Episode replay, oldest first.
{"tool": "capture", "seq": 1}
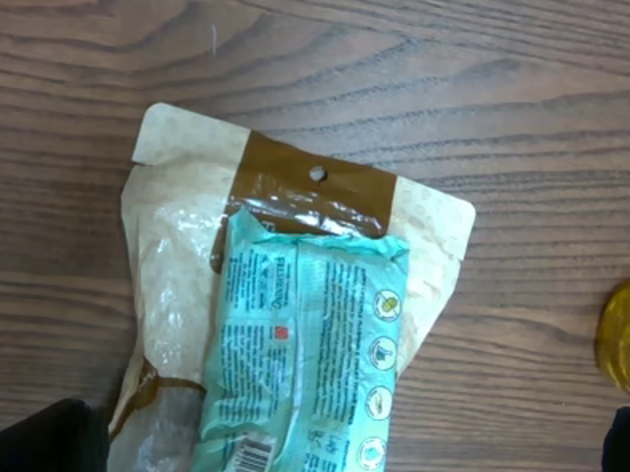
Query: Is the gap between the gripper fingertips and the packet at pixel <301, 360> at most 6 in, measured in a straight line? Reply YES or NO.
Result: YES
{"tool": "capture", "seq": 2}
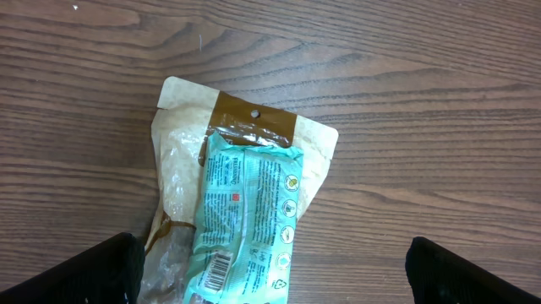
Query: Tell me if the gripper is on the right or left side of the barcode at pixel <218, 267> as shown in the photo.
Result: Right
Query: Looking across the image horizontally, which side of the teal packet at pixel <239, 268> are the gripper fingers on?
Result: Right
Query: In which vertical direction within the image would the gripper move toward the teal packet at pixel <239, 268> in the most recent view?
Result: Down
